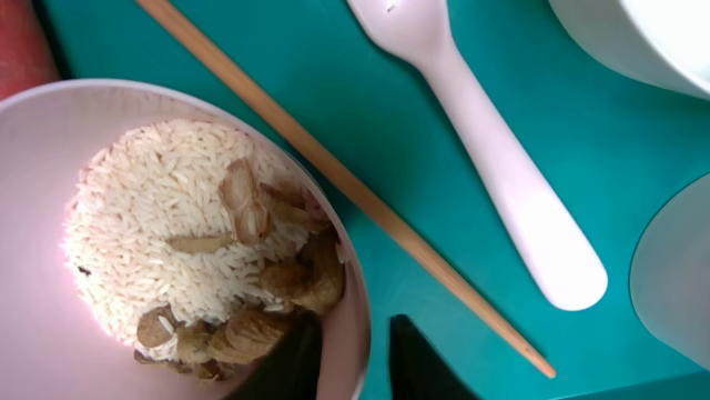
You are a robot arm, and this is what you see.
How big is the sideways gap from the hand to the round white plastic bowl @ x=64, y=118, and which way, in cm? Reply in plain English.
The left-right offset of the round white plastic bowl @ x=64, y=118 with respect to the end effector is 7.0 centimeters to the left.
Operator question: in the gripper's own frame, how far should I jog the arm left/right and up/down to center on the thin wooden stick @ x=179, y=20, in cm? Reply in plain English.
In the gripper frame, pointing the fingers straight at the thin wooden stick @ x=179, y=20 calls for a shift of 5.7 centimeters to the left and 7.4 centimeters up.
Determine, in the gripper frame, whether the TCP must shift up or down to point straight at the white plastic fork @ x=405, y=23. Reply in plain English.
In the gripper frame, pointing straight at the white plastic fork @ x=405, y=23 requires the gripper to move up.
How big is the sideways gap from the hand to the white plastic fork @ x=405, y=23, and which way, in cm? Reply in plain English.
The left-right offset of the white plastic fork @ x=405, y=23 with respect to the end effector is 1.6 centimeters to the right.
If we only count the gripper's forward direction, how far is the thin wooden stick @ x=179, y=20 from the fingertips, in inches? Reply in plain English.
The forward distance from the fingertips along the gripper's pointing direction to the thin wooden stick @ x=179, y=20 is 2.3 inches.
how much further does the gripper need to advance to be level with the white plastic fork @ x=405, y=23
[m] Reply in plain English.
The axial distance from the jaws to the white plastic fork @ x=405, y=23 is 0.054 meters.
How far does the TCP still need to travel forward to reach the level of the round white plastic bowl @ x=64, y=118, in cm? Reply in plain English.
Counting only the direction the gripper points, the round white plastic bowl @ x=64, y=118 is ahead of the jaw tips by 1.6 centimeters.
